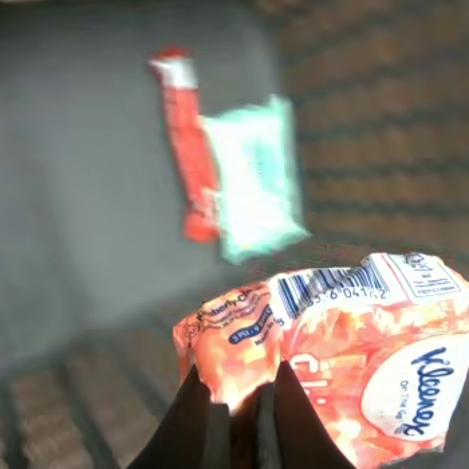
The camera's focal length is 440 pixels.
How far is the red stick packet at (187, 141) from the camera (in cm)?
34.2
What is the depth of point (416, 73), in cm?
29.0
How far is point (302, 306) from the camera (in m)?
0.10
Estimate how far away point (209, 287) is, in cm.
36.5
